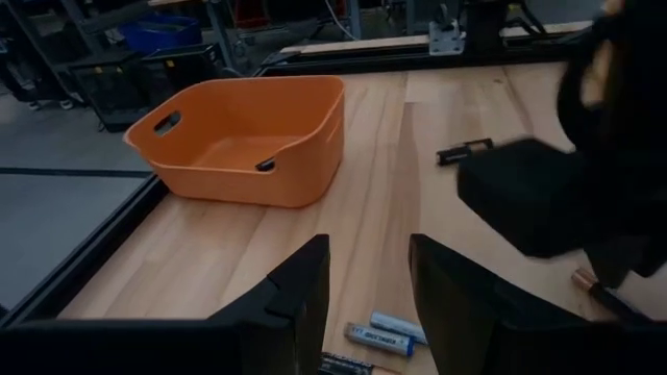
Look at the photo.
Estimate the camera's range to the orange plastic bin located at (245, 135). A rough figure will do.
43 cm
The orange plastic bin right of the gripper? Yes or no?
no
